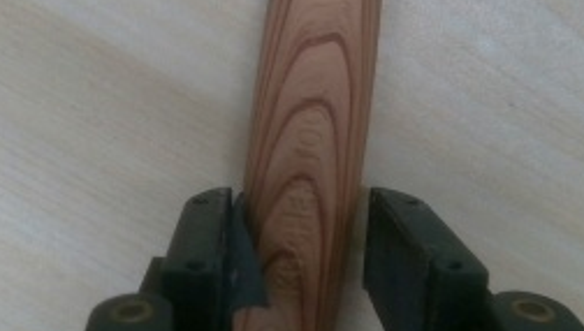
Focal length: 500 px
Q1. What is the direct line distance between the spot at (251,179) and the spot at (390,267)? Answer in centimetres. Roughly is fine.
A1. 3cm

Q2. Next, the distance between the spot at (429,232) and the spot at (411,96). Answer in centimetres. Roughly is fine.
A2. 4cm

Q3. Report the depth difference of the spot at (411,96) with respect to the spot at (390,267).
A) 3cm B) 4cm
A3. A

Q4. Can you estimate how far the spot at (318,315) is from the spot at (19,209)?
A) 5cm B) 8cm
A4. B

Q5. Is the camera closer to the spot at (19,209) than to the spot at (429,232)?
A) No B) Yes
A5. A

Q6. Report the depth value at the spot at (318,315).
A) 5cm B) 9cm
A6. B

